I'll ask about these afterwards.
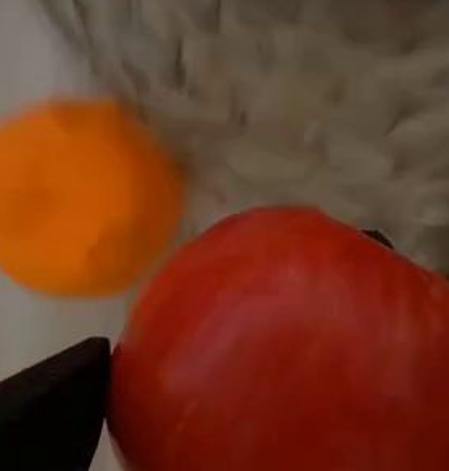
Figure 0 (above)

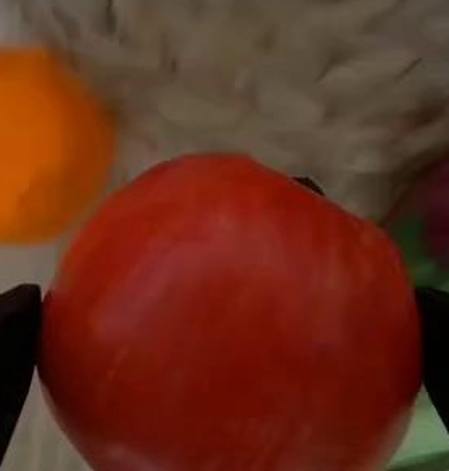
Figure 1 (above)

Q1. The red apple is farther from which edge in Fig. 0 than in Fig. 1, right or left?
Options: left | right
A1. left

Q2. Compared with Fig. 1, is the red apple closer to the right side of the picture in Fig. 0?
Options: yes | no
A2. yes

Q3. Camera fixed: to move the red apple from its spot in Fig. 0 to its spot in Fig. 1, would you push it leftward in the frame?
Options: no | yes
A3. yes

